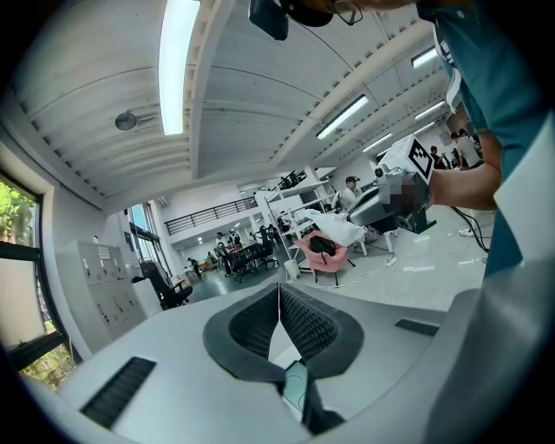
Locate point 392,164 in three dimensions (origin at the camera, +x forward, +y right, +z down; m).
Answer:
(0.209, 0.239, -0.116)

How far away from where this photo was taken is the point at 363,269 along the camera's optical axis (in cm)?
230.6

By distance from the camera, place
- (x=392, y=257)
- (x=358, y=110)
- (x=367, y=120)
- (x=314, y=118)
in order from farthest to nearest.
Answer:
(x=367, y=120), (x=358, y=110), (x=314, y=118), (x=392, y=257)

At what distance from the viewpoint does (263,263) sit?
14.607 ft

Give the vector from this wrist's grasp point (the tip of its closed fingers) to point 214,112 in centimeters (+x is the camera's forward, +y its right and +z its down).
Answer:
(146.4, -98.0, -172.0)

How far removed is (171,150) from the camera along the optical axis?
71.27 inches

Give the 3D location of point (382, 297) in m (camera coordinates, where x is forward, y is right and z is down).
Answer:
(1.414, 1.501, 1.103)

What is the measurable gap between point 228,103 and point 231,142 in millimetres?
948

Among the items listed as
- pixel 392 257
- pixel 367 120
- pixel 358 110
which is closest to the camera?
pixel 392 257

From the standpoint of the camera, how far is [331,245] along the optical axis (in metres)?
2.80

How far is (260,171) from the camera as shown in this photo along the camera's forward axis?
373.2cm

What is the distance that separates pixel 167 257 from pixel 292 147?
8.02 metres

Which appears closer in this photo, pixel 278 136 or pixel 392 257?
pixel 392 257

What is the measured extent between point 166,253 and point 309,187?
7906 millimetres

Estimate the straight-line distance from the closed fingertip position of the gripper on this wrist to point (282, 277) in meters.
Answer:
3.68

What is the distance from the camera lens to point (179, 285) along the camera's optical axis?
8.907ft

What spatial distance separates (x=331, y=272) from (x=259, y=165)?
349.8 cm

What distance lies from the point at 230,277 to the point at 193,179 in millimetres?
3636

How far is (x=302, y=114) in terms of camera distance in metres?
2.38

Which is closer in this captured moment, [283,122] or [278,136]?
[283,122]

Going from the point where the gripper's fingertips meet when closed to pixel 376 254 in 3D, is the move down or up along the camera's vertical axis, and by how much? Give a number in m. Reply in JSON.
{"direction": "down", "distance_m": 0.739}

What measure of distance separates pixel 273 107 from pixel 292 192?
7.035 ft

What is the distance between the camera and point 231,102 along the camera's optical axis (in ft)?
4.93

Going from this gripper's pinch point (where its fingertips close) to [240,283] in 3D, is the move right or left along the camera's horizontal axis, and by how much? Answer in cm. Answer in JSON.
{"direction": "left", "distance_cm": 111.9}

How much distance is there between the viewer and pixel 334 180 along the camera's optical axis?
6458 mm

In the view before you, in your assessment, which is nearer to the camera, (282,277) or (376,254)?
(376,254)

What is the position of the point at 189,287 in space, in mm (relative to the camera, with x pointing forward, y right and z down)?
(2739, -2225, 1711)
